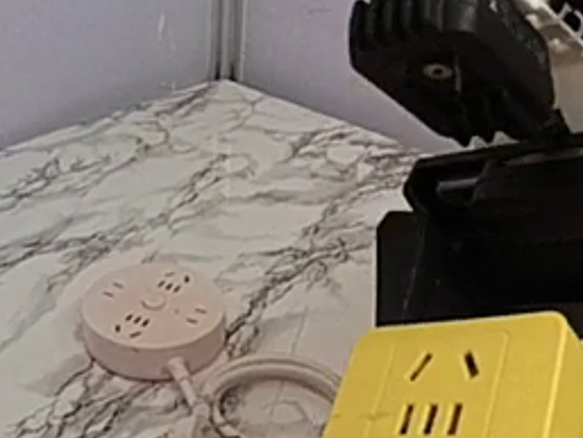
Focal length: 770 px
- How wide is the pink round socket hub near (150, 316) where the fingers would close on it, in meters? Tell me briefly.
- Around 0.095 m, I'd say.
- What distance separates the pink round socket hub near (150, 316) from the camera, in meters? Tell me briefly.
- Its depth is about 0.509 m.
